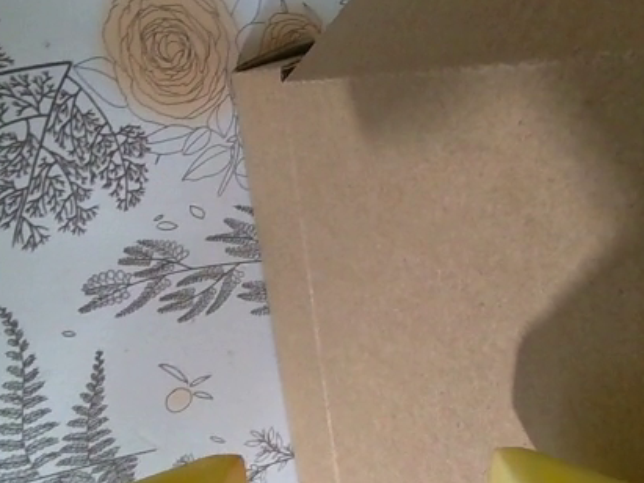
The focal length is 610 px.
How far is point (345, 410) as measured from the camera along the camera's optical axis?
166mm

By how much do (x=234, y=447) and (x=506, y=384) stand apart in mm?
127

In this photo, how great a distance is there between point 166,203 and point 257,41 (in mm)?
58

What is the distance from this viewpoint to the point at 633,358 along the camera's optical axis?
0.08 meters

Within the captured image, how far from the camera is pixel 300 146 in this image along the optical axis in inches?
6.10

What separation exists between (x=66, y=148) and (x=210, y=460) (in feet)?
0.34

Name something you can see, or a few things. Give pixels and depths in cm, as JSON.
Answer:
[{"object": "box", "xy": [478, 195], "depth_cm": 10.0}]

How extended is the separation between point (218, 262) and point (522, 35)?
12.4cm

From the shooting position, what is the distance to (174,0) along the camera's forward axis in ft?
0.57

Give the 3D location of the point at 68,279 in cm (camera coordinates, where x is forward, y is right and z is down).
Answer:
(16.5, -6.7, 1.0)

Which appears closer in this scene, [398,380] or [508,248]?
[508,248]

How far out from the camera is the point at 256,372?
0.21 m

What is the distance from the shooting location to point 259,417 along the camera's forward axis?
0.21 metres

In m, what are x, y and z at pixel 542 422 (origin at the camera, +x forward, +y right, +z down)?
(0.097, 0.036, 0.030)

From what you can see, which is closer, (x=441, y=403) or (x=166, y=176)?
(x=441, y=403)

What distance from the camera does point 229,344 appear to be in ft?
0.65

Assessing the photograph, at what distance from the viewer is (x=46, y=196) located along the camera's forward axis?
15.9 centimetres
